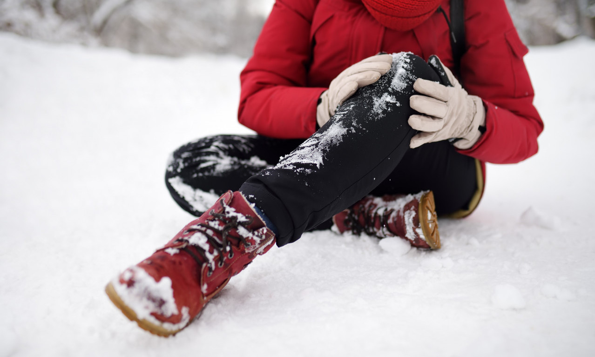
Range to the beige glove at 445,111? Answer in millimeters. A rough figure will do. Around 718 mm.
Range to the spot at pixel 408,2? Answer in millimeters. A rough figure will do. Around 797 mm.
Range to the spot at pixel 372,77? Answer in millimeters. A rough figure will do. Around 703 mm.
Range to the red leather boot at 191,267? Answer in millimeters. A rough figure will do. Around 553 mm.
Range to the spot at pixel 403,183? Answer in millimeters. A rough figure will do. Around 905 mm.
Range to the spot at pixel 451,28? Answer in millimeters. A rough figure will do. Around 905 mm.
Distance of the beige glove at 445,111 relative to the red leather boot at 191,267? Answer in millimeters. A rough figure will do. They're about 526 mm apart.
